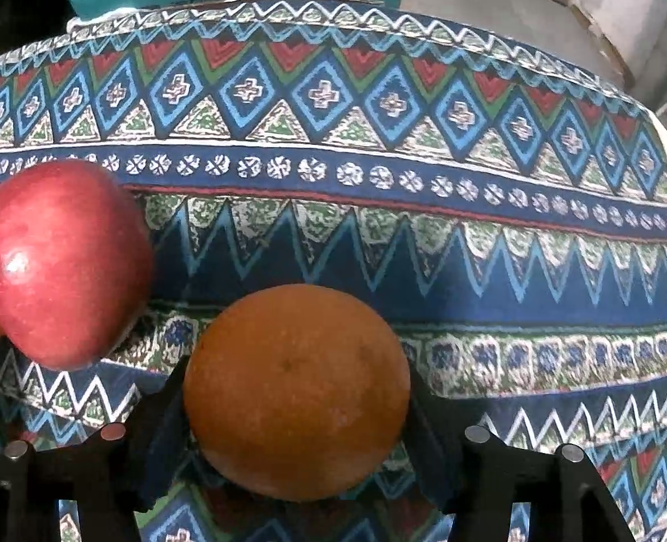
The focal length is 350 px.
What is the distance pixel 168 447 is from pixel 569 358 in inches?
6.46

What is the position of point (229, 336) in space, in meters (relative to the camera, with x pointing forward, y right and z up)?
(0.087, -0.027, -0.017)

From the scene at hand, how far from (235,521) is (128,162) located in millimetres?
165

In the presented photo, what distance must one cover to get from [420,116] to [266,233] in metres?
0.094

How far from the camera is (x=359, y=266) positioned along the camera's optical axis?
142 mm

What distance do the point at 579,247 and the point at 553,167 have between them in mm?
45

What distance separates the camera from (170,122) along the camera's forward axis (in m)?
0.147

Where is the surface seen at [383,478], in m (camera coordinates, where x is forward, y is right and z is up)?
(0.119, 0.021, -0.080)

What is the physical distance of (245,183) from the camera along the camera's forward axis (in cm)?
14.6

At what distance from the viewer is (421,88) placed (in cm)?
15.7

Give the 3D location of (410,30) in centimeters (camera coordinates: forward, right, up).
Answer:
(15.6, 4.5, 12.9)

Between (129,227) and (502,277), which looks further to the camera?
(502,277)

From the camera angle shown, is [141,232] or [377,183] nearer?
[141,232]

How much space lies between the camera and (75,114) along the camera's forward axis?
141 mm

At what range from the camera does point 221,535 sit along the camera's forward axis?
10.4 centimetres

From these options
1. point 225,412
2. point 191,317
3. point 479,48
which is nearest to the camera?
point 225,412

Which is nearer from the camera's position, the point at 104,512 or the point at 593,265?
the point at 104,512

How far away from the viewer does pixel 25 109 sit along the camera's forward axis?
5.39 inches

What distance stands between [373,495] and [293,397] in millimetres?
73

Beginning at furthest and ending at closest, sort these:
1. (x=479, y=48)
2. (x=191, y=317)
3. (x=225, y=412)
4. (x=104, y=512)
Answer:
(x=479, y=48) > (x=191, y=317) > (x=225, y=412) > (x=104, y=512)

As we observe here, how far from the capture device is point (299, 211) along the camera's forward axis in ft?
0.476

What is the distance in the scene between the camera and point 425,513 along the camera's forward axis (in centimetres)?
11.4

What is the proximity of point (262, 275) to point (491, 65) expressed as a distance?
16.8 centimetres
